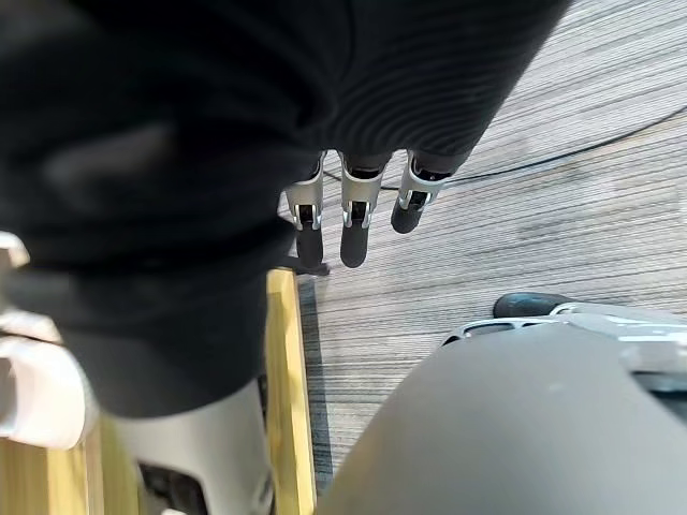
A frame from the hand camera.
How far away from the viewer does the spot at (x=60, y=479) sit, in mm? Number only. 308
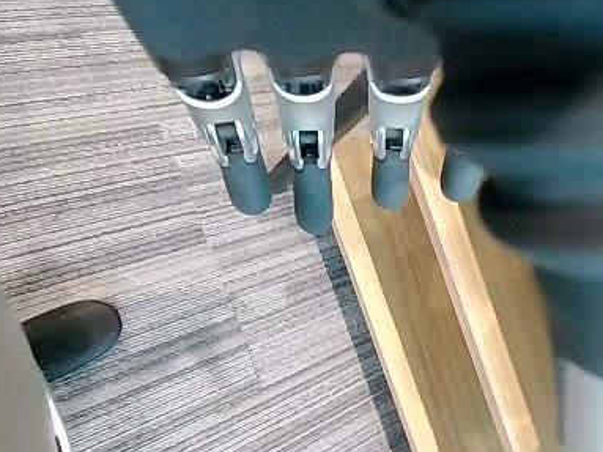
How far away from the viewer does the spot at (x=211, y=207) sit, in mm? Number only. 591
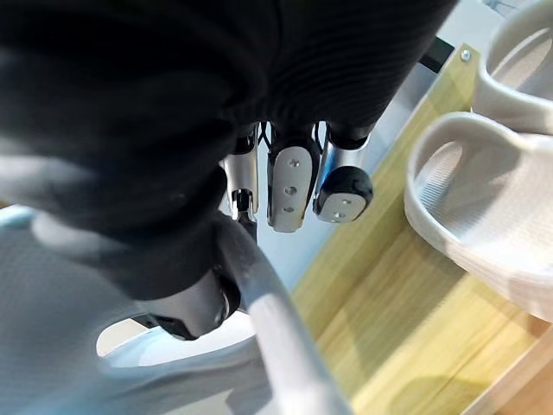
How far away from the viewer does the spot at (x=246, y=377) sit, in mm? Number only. 99
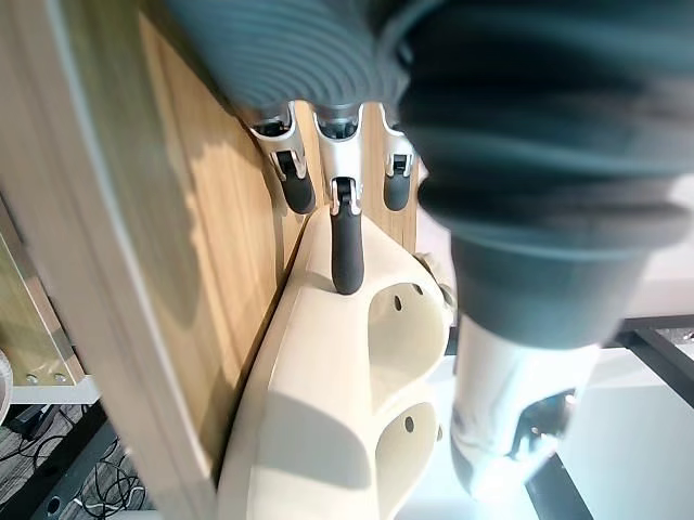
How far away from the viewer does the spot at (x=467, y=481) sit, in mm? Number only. 80
